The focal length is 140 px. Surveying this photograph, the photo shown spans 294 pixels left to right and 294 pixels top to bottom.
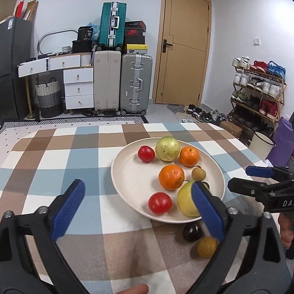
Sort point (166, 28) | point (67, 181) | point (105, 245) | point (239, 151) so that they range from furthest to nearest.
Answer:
point (166, 28) → point (239, 151) → point (67, 181) → point (105, 245)

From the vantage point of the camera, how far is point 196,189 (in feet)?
0.33

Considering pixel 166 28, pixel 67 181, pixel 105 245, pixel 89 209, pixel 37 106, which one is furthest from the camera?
pixel 166 28

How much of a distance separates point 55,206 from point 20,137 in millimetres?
1517

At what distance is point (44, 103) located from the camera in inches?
48.64

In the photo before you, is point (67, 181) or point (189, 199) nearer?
point (189, 199)

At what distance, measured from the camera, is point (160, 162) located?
0.28 m

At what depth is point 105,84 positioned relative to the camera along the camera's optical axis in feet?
4.49

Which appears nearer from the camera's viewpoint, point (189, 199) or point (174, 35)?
point (189, 199)

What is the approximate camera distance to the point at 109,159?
10.57 inches

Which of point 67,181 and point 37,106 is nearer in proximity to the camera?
point 67,181

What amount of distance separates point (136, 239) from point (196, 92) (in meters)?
2.48

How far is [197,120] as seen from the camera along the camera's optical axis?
5.660 ft

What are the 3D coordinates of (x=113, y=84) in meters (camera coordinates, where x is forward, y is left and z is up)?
(1.394, 0.357, 0.690)

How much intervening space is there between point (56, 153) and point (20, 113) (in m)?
1.75

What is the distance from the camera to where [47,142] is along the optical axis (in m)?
0.28

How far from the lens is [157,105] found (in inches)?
82.91

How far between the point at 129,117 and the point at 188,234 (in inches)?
59.94

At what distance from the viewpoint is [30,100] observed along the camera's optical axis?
1.23 meters

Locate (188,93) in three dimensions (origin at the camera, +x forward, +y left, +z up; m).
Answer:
(2.190, -0.727, 0.900)

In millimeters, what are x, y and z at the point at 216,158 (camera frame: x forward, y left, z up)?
(315, -174, -29)

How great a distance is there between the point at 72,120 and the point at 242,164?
1542 mm

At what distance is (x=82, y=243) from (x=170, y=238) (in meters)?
0.11
